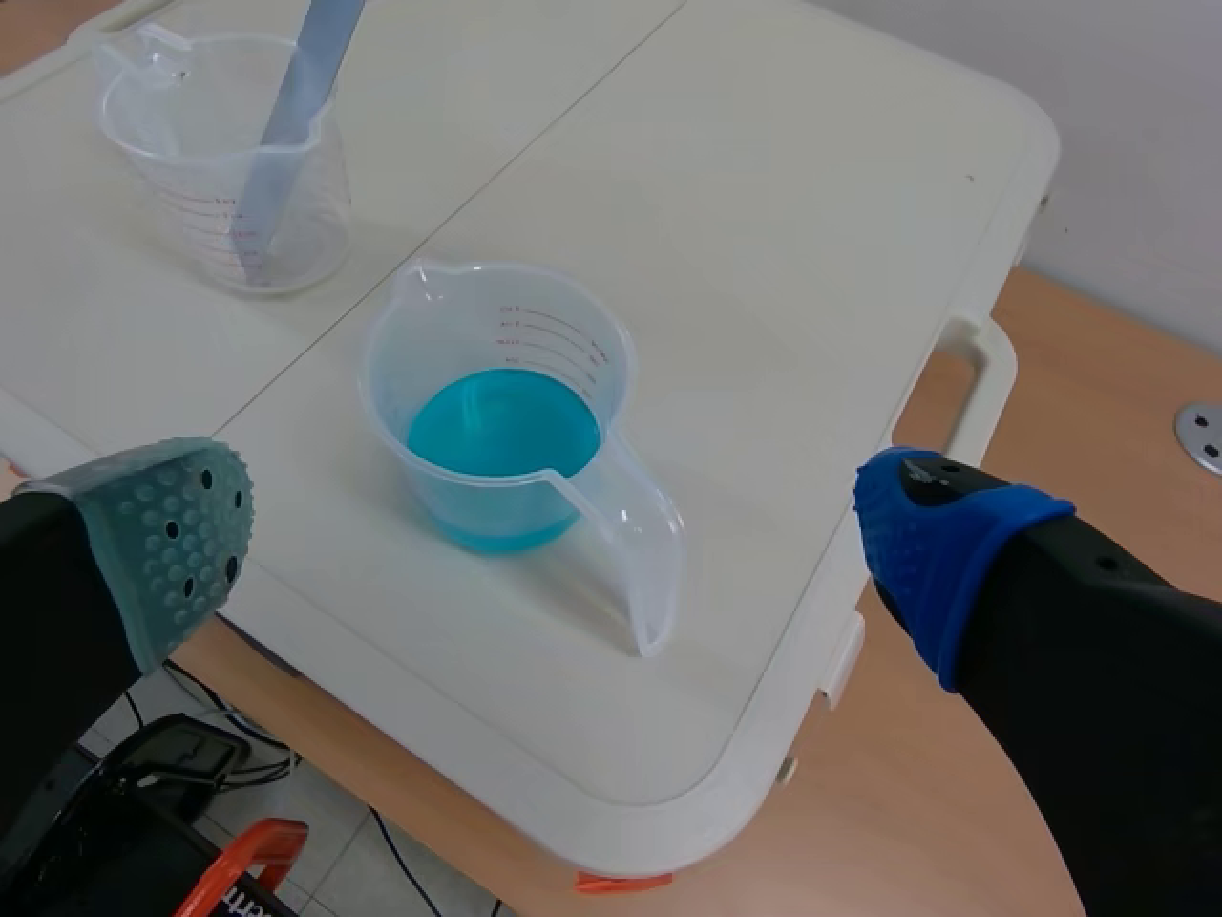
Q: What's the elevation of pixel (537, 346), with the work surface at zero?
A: Around 52 millimetres.
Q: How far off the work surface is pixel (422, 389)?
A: Around 41 millimetres.
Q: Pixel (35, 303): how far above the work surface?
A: Around 0 millimetres.
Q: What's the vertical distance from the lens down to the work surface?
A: Around 300 millimetres.
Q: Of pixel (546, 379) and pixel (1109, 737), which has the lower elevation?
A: Pixel (546, 379).
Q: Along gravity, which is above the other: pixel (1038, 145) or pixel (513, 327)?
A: Pixel (513, 327).
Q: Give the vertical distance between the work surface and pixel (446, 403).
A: Around 27 millimetres.
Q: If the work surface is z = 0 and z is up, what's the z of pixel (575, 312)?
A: Around 76 millimetres.
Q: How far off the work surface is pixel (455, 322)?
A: Around 66 millimetres.
